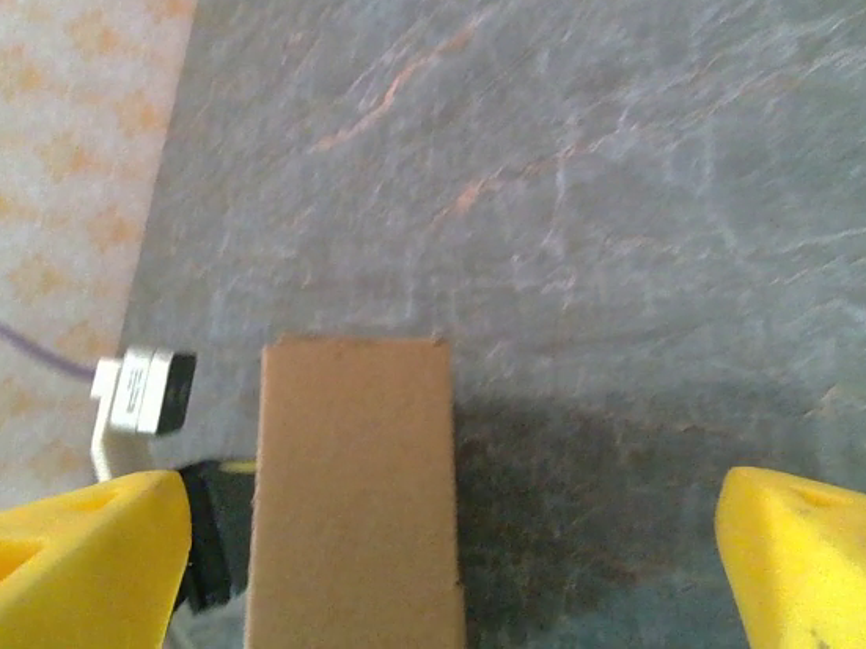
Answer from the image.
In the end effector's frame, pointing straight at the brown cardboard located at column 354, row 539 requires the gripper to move down.
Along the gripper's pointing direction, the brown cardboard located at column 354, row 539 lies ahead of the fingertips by 18 millimeters.
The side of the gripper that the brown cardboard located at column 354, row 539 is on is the left.
